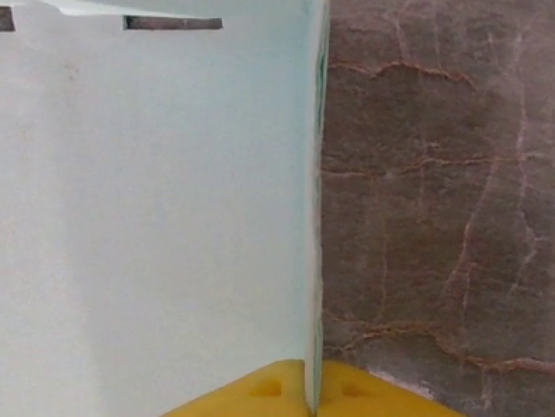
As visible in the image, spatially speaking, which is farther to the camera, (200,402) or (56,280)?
(56,280)

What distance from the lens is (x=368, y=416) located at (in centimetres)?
7.3

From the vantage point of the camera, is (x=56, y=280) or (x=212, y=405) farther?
(x=56, y=280)

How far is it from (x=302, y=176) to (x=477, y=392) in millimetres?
56

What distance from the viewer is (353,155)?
10.5 centimetres

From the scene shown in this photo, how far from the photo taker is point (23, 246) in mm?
125

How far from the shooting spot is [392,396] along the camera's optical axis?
0.255 feet

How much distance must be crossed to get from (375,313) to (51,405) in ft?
0.260

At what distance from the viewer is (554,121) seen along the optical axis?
0.094 m

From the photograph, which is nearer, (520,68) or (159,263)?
(520,68)

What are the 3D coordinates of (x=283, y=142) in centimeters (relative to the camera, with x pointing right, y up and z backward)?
(0.1, 1.3, -10.7)

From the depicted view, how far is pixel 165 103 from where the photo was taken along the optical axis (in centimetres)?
11.0

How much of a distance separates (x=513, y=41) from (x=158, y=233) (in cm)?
7.9

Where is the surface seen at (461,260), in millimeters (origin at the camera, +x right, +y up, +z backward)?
(35, -10, -104)

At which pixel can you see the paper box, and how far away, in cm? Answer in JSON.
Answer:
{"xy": [89, 201], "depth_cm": 11.8}

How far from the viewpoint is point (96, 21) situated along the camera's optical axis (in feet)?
0.361

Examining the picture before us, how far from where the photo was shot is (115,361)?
4.96 inches

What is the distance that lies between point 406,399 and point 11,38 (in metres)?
0.103
